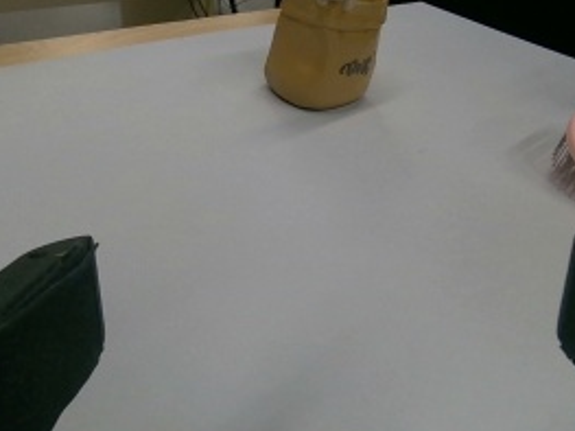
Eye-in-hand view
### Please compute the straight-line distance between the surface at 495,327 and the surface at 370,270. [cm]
Approximately 6.1 centimetres.

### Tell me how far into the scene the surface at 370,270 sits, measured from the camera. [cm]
About 23.0 centimetres from the camera.

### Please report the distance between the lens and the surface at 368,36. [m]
About 0.338 metres.

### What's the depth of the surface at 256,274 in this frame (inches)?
The surface at 256,274 sits about 8.6 inches away.

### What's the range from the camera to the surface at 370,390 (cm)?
I'd estimate 17.8 centimetres.

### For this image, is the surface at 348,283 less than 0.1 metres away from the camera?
No

